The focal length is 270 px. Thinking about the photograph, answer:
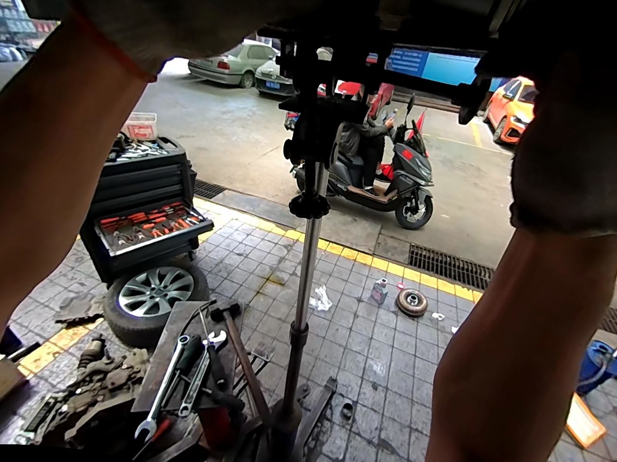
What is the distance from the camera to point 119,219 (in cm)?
165.8

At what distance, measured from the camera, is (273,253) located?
2522 mm

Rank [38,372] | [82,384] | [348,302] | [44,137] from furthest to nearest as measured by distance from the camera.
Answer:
[348,302] > [38,372] > [82,384] > [44,137]

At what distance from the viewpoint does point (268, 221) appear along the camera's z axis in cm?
291.5

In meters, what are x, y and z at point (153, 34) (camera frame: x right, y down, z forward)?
(-0.096, -0.121, 0.167)

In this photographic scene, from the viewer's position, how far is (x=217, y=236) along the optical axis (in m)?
2.641

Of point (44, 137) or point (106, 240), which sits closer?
point (44, 137)

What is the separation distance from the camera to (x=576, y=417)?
4.970 ft

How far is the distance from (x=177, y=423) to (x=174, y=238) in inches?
38.18

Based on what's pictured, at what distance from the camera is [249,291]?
2155 millimetres

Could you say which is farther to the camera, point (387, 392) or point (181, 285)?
point (181, 285)

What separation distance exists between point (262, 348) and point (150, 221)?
1.054m

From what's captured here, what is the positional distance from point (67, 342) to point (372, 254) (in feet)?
7.846

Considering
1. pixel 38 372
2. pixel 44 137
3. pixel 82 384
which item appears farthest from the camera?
pixel 38 372

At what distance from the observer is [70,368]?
1.504 metres

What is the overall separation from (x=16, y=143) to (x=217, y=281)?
214.2 centimetres

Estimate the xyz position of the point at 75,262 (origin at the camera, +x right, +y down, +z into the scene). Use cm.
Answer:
(-191.4, 26.7, 222.5)

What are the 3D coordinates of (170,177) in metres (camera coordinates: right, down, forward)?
(-0.927, -0.356, 1.814)

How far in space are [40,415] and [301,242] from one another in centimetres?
198.5

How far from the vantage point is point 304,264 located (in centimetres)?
58.0

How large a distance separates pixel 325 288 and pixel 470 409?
2019 millimetres

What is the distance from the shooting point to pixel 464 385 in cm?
24.4

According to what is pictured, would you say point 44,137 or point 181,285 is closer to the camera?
point 44,137
